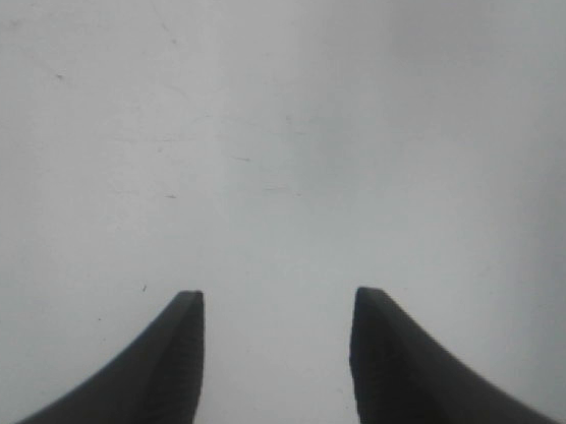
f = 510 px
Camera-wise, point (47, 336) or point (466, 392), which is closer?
point (466, 392)
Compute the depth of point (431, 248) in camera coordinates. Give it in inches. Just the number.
12
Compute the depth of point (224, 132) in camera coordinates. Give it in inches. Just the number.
11
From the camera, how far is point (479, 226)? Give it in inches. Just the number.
11
